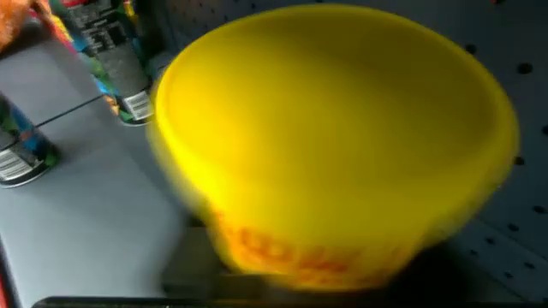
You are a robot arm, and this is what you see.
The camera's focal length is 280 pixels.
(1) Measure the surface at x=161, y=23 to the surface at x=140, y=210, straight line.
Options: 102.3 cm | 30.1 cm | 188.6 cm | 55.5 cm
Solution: 30.1 cm
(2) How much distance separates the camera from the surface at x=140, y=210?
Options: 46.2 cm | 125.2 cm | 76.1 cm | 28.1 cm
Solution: 28.1 cm
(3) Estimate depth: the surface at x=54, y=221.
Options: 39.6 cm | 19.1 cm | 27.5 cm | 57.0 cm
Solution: 27.5 cm
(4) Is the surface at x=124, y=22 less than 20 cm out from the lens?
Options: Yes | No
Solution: No
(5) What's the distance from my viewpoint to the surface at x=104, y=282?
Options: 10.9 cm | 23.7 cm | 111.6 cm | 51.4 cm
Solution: 23.7 cm
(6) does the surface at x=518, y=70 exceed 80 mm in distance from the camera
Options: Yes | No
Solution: Yes
